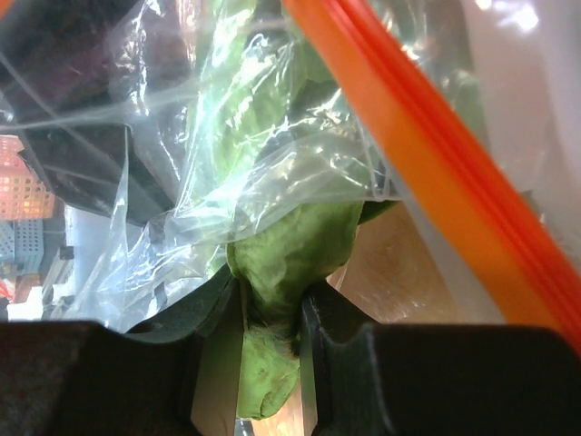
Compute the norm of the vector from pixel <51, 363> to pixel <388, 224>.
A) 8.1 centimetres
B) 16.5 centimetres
B)
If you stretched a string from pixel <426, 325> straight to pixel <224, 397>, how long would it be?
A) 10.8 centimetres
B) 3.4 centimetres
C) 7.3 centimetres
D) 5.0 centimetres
C)
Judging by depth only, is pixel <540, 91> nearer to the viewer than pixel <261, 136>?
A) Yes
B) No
B)
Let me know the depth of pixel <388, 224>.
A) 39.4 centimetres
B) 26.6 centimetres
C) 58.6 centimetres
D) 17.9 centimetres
D)
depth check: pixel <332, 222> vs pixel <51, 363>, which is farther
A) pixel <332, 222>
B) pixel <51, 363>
A)
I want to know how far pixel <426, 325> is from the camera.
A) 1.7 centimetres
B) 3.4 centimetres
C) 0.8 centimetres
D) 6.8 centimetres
B)
